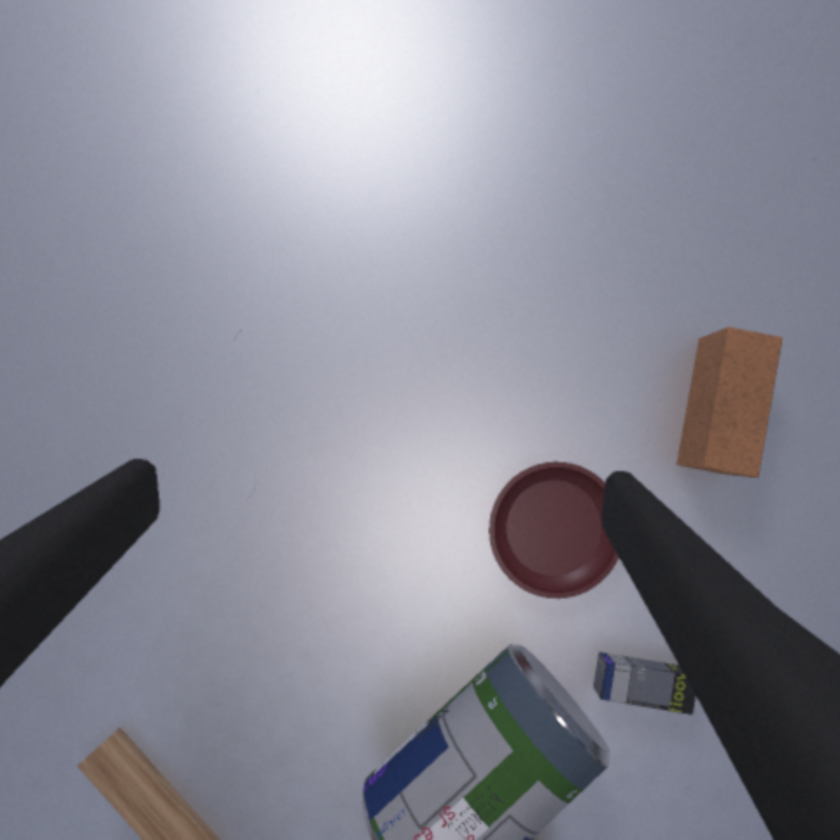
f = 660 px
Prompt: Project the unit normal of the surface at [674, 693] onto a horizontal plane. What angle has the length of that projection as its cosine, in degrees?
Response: 90

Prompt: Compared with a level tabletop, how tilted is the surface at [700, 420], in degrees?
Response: 90

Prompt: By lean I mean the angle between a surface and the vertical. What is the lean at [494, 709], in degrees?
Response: 40

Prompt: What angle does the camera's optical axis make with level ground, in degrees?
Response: 88

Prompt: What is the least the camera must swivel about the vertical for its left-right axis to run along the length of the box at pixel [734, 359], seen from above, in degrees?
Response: 79

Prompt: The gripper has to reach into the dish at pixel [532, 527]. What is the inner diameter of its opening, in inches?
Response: 2.8

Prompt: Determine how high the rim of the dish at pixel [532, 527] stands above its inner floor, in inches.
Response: 0.3

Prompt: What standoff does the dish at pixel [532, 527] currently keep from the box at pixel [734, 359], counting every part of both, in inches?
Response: 1.7

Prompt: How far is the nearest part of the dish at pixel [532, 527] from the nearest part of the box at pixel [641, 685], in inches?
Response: 1.5

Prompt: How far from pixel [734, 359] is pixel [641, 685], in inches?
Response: 7.2

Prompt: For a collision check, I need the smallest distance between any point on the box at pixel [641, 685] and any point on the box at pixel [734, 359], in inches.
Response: 4.4

